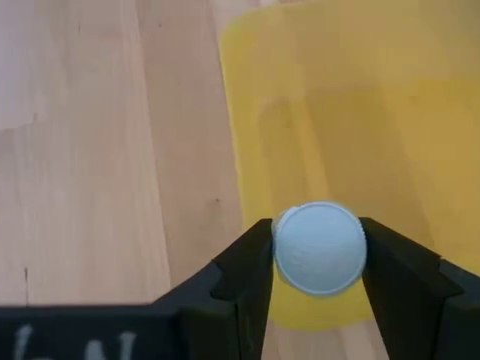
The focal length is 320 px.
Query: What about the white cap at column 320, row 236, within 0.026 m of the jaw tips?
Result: yes
